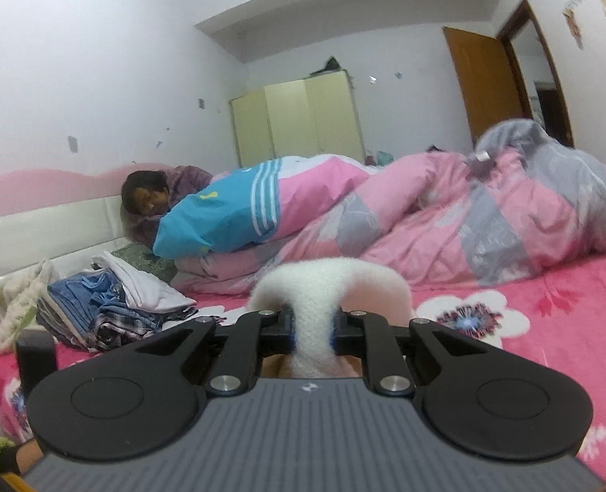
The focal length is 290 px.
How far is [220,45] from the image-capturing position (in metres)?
2.391

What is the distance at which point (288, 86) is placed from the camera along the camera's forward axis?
2354mm

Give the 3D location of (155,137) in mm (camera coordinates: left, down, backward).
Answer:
(972, -705, -1603)

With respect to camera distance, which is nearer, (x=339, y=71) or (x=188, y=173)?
(x=188, y=173)

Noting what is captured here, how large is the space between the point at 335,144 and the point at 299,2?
1.704m

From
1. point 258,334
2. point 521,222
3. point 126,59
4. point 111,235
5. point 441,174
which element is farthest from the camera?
point 126,59

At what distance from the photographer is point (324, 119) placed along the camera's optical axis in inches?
93.47

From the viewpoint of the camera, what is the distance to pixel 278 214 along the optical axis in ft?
2.363

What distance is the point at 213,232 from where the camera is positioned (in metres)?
0.737

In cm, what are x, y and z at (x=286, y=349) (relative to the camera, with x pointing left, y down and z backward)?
(0.6, 3.6, -9.4)

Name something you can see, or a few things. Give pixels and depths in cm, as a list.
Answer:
- white fleece garment (328, 283): 11.6 cm
- wooden door (482, 83): 201.1 cm
- wardrobe (297, 121): 241.9 cm
- pink-grey duvet (459, 233): 61.1 cm

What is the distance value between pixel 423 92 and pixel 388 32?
75.9 centimetres

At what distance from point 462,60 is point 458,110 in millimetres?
528

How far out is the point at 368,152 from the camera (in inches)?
105.42

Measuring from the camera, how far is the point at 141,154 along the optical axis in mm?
1482

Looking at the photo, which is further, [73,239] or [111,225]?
[111,225]

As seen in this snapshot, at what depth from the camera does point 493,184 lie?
0.663 m

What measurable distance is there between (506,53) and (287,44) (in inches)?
95.61
